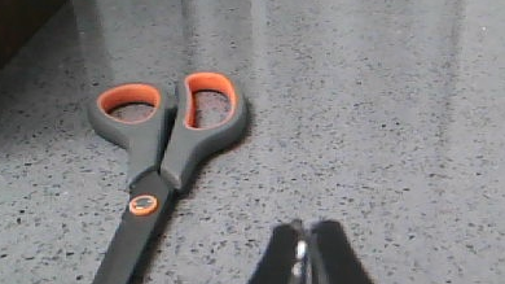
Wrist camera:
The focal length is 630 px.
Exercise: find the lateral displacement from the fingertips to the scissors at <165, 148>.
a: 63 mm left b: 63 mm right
a: 63 mm left
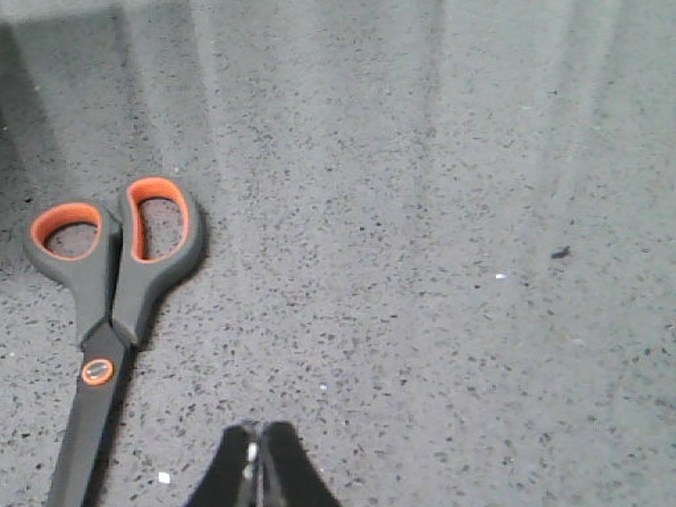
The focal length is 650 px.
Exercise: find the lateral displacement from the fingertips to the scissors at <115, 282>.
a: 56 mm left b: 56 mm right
a: 56 mm left
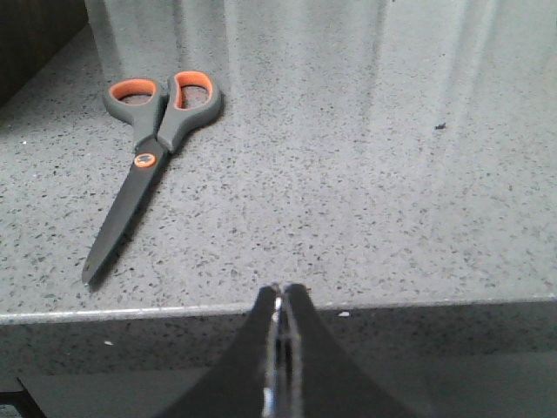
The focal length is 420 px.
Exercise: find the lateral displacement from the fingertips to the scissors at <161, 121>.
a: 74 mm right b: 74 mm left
b: 74 mm left
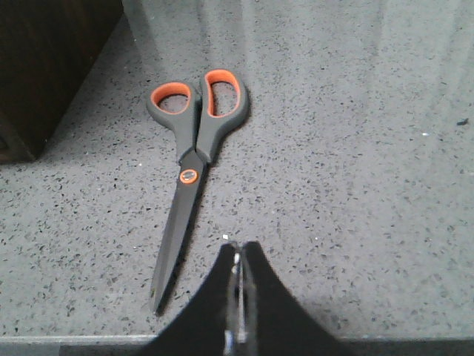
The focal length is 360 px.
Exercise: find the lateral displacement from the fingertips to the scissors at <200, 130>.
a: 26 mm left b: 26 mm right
a: 26 mm left
